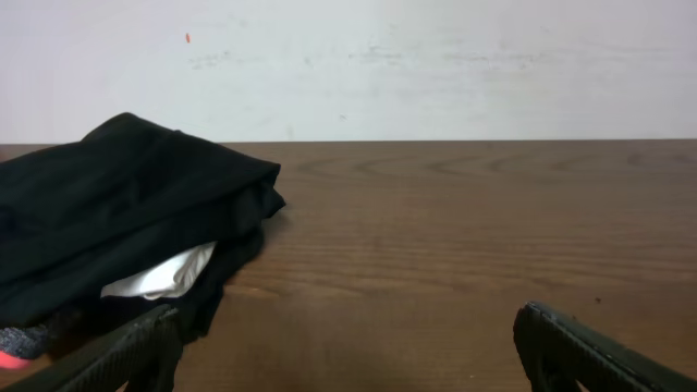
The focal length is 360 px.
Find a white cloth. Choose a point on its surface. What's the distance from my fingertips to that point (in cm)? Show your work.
Where the fingertips would meet: at (348, 322), depth ≈ 9.5 cm
White cloth: at (166, 281), depth ≈ 24.2 cm
Forward = object depth − fingertip depth = 24.2 − 9.5 = 14.7 cm
Right of the fingertips ≈ -12.7 cm
Down from the fingertips ≈ 2.5 cm
Total distance = √(forward² + right² + down²) = √(14.7² + (-12.7)² + 2.5²) = 19.6 cm
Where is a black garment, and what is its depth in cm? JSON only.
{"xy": [120, 197], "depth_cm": 27.3}
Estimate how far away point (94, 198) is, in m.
0.263
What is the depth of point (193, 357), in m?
0.263
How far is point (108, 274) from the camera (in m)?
0.214
